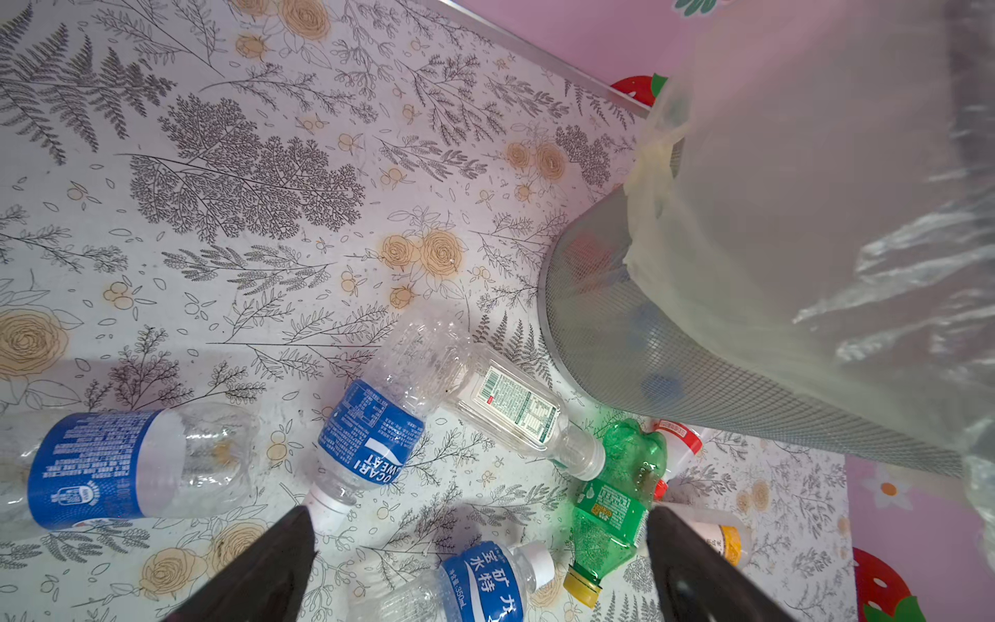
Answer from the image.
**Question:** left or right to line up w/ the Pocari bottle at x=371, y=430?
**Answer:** left

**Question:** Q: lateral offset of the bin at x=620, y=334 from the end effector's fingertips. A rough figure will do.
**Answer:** right by 4 in

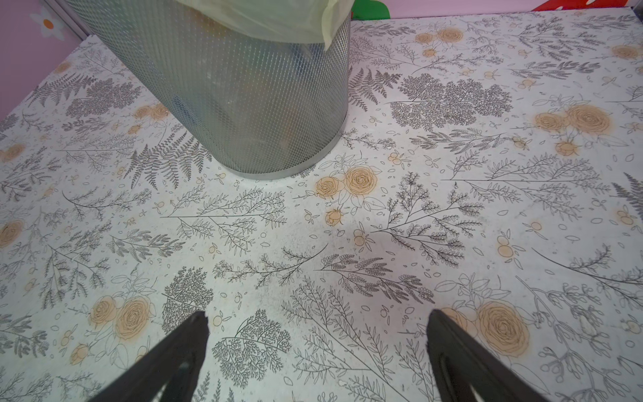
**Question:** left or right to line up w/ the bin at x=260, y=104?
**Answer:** left

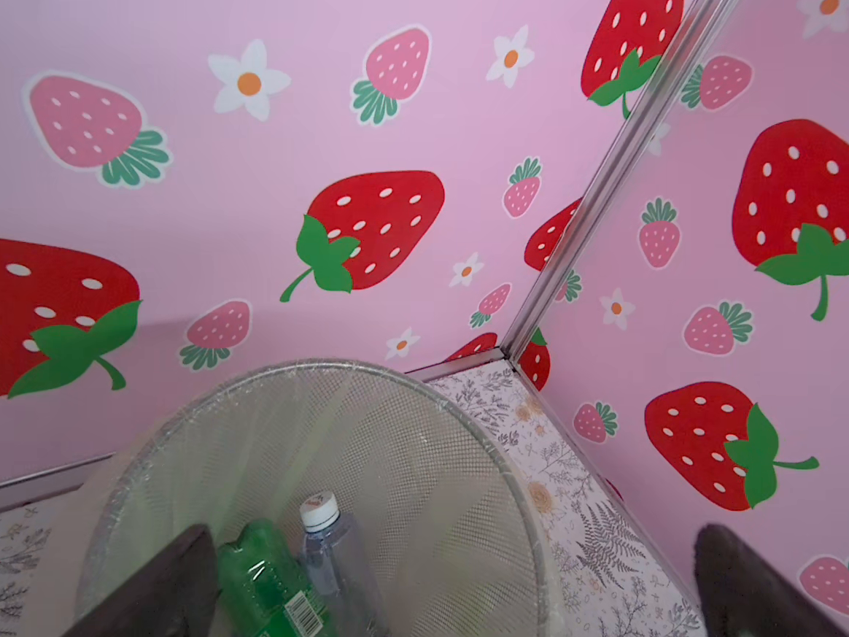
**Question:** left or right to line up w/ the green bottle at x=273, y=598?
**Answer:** left

